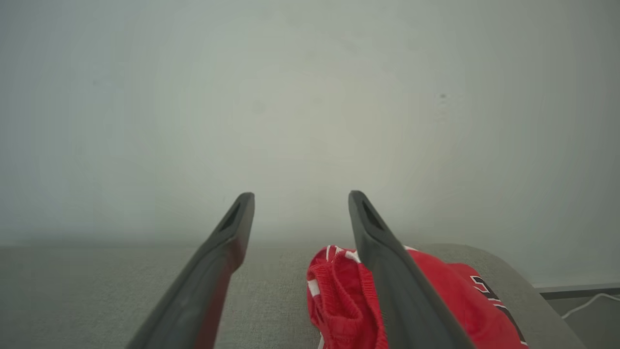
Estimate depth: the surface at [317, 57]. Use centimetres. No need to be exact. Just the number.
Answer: 35
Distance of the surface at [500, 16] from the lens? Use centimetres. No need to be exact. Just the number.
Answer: 33
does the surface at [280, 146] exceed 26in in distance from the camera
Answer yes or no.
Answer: no
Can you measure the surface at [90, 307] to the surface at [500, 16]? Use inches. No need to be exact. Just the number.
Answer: 24
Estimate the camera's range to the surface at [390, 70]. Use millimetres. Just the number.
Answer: 361
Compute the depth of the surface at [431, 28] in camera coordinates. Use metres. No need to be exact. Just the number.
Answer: 0.34
